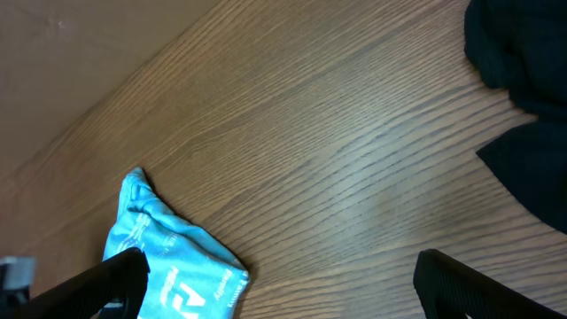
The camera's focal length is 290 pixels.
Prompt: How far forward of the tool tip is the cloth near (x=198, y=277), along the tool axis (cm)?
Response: about 19.8cm

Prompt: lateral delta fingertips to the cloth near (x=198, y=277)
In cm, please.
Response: 10.8cm to the left

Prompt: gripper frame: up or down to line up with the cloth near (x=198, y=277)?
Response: down

